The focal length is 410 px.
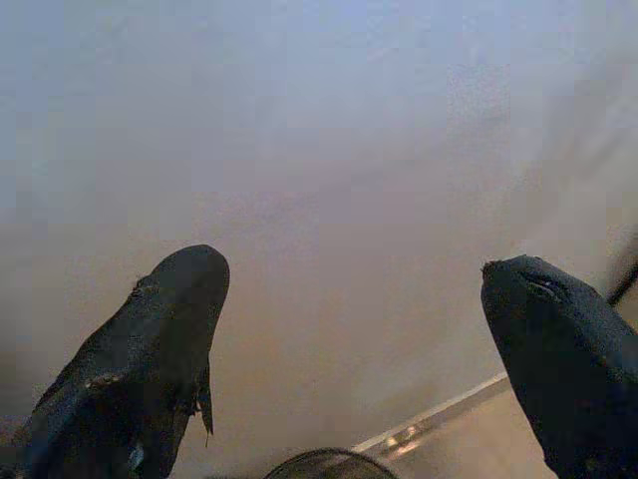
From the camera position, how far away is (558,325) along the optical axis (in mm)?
71

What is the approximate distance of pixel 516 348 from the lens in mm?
85

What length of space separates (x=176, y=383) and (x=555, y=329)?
0.223ft

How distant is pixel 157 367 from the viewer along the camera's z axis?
0.065 metres

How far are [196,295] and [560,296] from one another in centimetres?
6.9

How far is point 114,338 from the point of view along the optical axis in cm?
6.3

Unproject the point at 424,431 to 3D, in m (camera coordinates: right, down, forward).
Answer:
(0.203, 0.385, 0.811)

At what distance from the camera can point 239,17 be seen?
0.565 ft

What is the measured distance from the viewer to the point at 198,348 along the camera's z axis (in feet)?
0.264

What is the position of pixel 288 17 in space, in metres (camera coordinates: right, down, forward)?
(-0.015, -0.099, 0.182)

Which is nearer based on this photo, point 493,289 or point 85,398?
point 85,398

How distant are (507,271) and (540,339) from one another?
0.017 m

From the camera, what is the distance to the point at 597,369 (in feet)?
0.205

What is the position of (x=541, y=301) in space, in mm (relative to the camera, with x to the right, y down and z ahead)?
(41, 12, 76)

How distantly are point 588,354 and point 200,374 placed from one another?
0.071m

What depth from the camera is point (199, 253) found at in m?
0.093

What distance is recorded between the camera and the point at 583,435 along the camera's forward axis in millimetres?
66

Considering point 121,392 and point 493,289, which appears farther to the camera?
point 493,289

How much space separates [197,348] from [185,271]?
0.015m

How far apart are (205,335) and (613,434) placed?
73 mm
